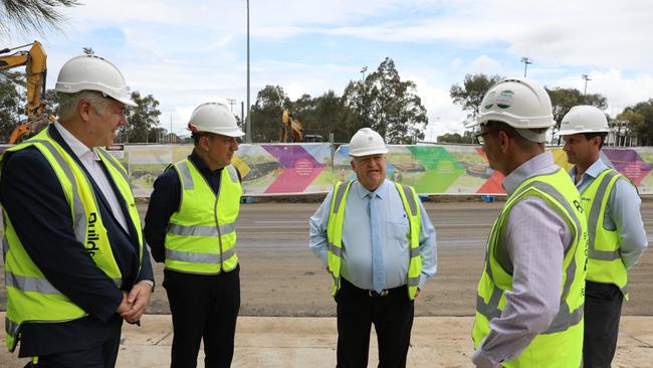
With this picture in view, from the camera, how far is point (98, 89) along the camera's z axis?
242cm

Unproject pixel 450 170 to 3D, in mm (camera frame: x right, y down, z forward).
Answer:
(4339, -474, 17359)

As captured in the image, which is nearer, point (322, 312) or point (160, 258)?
point (160, 258)

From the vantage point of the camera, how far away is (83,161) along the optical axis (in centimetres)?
242

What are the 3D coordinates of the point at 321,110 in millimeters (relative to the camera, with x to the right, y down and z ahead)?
(-568, -9275, 62344)

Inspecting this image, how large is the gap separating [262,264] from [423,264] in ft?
16.1

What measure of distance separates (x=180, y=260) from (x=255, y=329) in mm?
1993

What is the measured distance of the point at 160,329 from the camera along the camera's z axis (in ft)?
16.7

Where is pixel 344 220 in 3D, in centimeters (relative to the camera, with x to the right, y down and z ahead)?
(13, 27, 359)

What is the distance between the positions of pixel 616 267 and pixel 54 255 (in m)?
3.27

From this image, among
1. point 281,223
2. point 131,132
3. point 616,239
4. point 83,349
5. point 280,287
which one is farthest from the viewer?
point 131,132

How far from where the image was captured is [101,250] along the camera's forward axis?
232 cm

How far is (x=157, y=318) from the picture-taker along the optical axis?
5426 millimetres

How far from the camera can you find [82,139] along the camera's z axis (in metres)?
2.42

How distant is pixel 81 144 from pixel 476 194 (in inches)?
652

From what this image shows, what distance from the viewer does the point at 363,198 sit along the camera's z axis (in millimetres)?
3623

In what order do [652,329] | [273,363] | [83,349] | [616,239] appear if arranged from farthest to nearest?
[652,329], [273,363], [616,239], [83,349]

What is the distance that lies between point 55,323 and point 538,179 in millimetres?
2148

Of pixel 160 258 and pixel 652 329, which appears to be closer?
pixel 160 258

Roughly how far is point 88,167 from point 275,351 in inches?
108

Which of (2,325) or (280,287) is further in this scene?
(280,287)

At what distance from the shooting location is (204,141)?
3578 millimetres

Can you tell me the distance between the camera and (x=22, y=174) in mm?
2129
